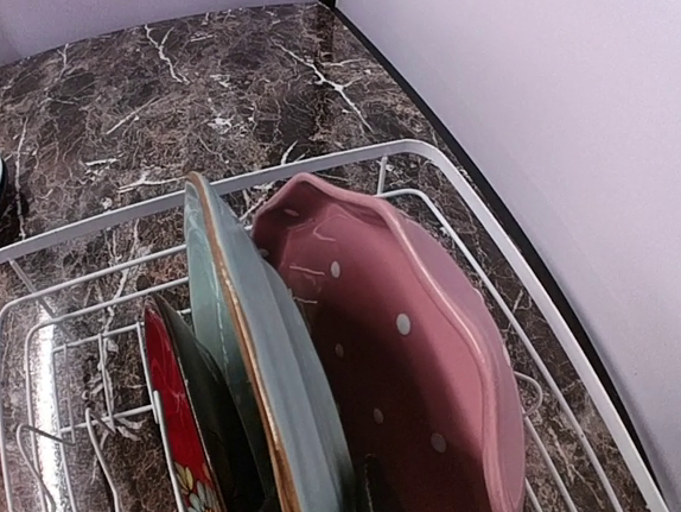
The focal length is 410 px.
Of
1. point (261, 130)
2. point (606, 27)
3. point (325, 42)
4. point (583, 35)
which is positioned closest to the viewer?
point (606, 27)

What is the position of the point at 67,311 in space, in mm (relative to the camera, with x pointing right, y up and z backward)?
(-224, -45, -280)

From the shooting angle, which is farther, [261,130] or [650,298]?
[261,130]

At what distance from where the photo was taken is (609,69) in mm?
253

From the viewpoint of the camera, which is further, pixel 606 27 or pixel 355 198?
pixel 606 27

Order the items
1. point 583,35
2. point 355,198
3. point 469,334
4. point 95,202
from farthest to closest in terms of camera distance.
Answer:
1. point 95,202
2. point 583,35
3. point 355,198
4. point 469,334

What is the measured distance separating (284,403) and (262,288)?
0.024 m

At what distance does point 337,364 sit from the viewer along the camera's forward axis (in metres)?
0.165

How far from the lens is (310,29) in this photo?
0.616m

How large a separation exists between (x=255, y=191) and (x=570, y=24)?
1.070 feet

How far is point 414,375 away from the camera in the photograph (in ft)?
0.395

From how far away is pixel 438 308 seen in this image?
0.319ft

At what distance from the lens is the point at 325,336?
0.558 ft

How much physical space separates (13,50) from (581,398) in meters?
1.033

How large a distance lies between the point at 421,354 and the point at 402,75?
546mm

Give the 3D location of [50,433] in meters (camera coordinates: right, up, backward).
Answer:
(-0.208, -0.126, -0.221)

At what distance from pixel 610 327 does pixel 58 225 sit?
0.524m

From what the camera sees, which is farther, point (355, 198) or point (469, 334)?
point (355, 198)

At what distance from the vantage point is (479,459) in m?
0.090

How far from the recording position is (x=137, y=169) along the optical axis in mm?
382

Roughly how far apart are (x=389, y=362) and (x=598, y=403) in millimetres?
121

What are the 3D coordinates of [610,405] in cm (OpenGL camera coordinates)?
(13.1, -7.1, -15.8)

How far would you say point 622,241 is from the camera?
0.282m
